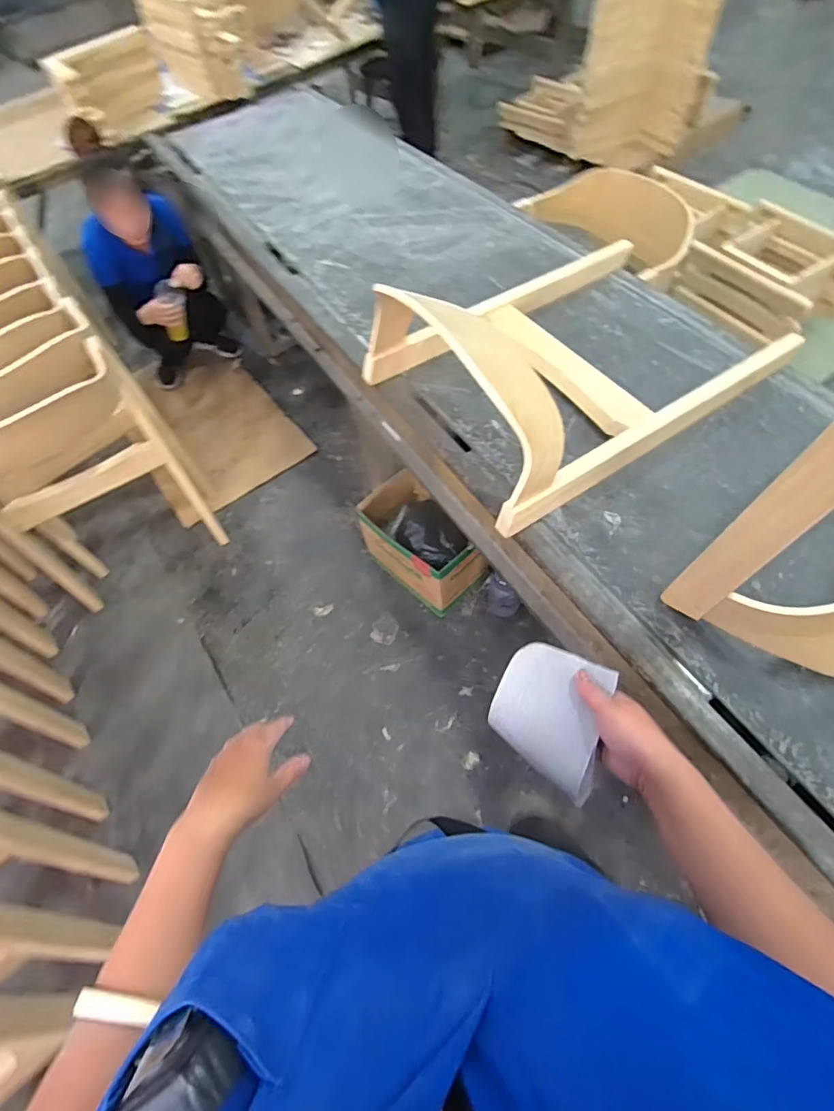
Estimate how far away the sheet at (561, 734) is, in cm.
54.4
